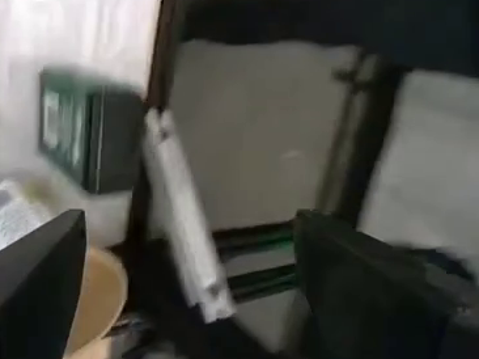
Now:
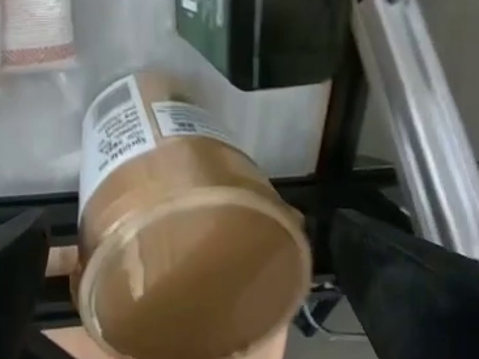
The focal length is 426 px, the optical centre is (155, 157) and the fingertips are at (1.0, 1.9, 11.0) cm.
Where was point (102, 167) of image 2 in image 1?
out of view
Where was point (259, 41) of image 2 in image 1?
[99, 172]
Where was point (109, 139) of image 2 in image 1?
[8, 224]
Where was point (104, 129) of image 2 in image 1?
out of view
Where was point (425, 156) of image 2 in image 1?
[182, 242]
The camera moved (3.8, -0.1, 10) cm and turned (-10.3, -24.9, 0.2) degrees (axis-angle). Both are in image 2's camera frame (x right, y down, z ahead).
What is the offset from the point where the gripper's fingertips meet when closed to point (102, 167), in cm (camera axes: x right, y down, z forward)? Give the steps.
In image 1: out of view, so can't triangulate
Depth: about 12.2 cm
Right of the camera = (x - centre x) * depth / focal length = (102 - 155) * 12.2 / 426 = -1.5 cm
Down from the camera = (y - centre y) * depth / focal length = (167 - 157) * 12.2 / 426 = 0.3 cm
Offset = (right, down, depth) - fingertips = (-1.5, 0.3, 12.2) - (1.0, 1.9, 11.0) = (-2.5, -1.6, 1.2) cm
Between the fingers? no
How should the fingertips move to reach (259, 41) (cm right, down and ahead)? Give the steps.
In image 1: (99, 172)
Lens distortion: small
With the camera's turn undone = (99, 172) rotated by (10.3, 24.9, -0.2) degrees = (289, 93)
Shift in y = 93 - 41 = 52 px
Pixels from centre = 93 - 157 = -64 px
Depth = (focal length * move down - pixels from centre * move ahead) / shift = (426 * (-0.1) - (-64) * 10) / 52 = (-42.6 - (-640)) / 52 = 597.4 / 52 = 11.5 cm
Right of the camera = (x - centre x) * depth / focal length = (259 - 155) * 11.5 / 426 = 2.8 cm
Down from the camera = (y - centre y) * depth / focal length = (41 - 157) * 11.5 / 426 = -3.1 cm
Offset = (right, down, depth) - fingertips = (2.8, -3.1, 11.5) - (1.0, 1.9, 11.0) = (1.8, -5.0, 0.5) cm
Between the fingers? no
